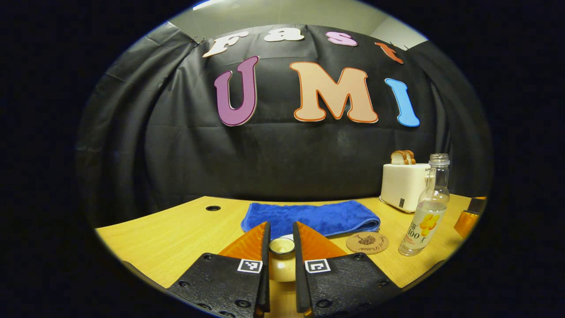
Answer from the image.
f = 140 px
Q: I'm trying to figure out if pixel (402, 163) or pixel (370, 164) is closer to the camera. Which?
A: pixel (402, 163)
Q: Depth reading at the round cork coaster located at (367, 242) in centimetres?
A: 19.7
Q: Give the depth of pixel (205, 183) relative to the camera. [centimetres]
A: 57.7
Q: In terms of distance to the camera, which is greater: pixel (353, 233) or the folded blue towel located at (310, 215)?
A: folded blue towel located at (310, 215)
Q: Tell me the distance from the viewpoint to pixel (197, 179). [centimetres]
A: 57.6
